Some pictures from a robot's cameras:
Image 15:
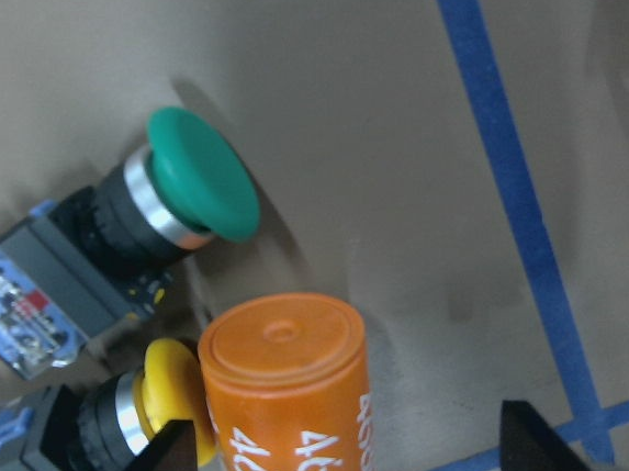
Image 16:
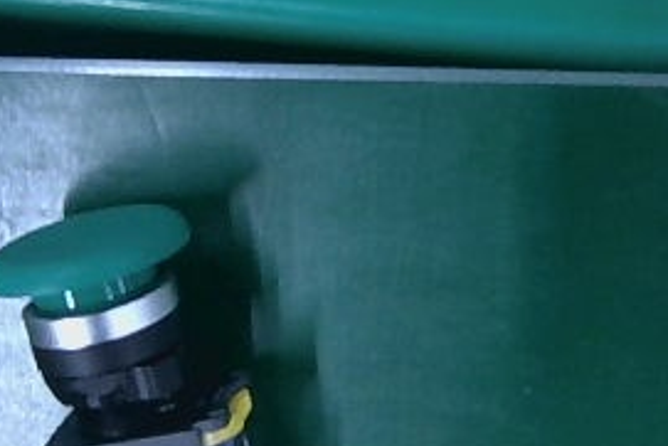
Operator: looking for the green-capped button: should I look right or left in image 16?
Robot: left
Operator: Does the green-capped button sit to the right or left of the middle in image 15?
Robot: left
